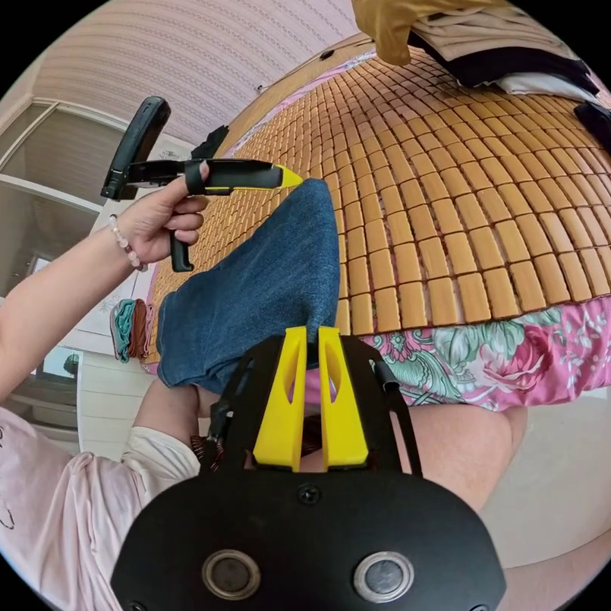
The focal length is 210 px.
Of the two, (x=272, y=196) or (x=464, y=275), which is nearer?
(x=464, y=275)

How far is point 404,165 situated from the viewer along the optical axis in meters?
0.199

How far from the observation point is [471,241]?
139 mm

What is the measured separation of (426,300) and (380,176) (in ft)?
0.524

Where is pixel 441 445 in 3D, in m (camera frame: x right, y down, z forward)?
(0.105, 0.104, 0.120)

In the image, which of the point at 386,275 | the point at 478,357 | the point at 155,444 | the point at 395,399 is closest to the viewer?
the point at 395,399

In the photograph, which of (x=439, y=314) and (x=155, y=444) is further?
(x=155, y=444)

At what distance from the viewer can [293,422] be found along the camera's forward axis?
0.065m

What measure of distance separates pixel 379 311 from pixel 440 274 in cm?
6.0

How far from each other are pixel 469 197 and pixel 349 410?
8.02 inches

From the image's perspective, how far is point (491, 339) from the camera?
0.380 ft

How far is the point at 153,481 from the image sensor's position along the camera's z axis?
0.725ft

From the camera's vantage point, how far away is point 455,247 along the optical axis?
0.147 metres

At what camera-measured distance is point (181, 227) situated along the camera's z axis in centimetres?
20.7

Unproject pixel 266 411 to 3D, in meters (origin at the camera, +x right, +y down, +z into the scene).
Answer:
(-0.014, 0.037, 0.069)

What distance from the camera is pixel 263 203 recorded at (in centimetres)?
38.7

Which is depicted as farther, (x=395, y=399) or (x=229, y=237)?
(x=229, y=237)

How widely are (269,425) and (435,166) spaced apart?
262mm

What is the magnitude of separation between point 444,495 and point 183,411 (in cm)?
58.4

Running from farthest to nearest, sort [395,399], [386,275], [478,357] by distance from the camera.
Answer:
[386,275], [478,357], [395,399]

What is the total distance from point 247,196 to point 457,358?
51.7cm

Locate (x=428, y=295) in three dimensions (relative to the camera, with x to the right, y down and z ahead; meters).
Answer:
(0.098, -0.010, 0.154)

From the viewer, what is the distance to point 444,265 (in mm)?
150
